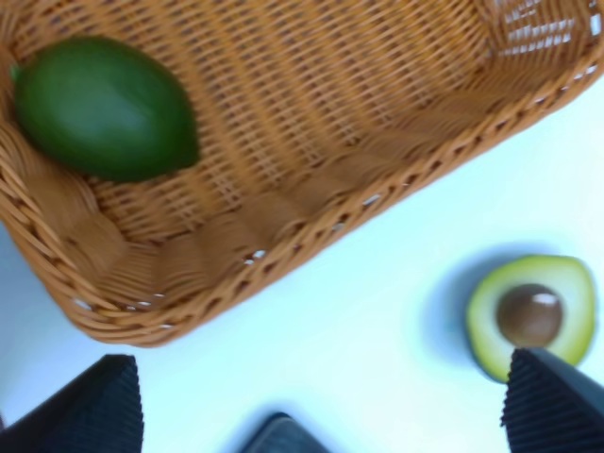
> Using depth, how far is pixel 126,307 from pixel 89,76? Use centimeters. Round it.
It comes to 9 centimeters.
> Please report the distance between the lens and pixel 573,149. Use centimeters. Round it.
It's 36 centimeters away.
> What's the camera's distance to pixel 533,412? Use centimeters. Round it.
Estimated at 11 centimeters.
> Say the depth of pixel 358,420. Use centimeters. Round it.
Depth: 32 centimeters.
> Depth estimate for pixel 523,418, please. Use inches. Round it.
It's 4 inches away.
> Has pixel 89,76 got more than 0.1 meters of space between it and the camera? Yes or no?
yes
